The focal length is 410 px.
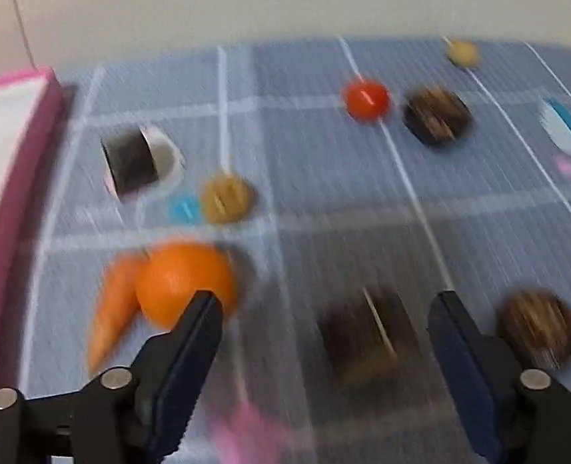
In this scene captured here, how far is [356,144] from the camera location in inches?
9.67

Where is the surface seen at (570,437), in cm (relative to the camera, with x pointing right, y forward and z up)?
(5.0, 5.4, -3.9)

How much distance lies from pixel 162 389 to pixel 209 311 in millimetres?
32

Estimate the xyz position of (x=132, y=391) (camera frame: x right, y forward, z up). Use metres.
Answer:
(-0.032, 0.076, -0.033)

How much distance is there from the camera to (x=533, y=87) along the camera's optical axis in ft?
0.972

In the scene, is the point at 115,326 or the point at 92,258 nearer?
the point at 115,326

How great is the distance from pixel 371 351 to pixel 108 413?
0.093 meters

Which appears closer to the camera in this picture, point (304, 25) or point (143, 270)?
point (143, 270)

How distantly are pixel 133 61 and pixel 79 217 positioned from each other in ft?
0.539

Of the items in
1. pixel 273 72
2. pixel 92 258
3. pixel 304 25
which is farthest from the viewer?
pixel 304 25

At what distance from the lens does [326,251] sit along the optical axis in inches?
7.80

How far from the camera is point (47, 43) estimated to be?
284 mm

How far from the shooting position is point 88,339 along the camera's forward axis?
167 millimetres

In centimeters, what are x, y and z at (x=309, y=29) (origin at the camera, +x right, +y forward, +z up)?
(1.9, 32.6, 17.6)

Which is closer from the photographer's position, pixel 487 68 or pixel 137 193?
pixel 137 193

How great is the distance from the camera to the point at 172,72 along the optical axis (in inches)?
11.56

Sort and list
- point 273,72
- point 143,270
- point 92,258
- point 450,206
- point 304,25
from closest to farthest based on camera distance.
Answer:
point 143,270 < point 92,258 < point 450,206 < point 273,72 < point 304,25

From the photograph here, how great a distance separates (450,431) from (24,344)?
0.632ft

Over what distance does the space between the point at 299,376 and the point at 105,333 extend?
8.3 centimetres

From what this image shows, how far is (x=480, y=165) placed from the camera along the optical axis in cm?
23.6

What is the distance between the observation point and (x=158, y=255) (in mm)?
153

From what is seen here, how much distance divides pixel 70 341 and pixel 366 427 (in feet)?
0.436

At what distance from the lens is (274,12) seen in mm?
308
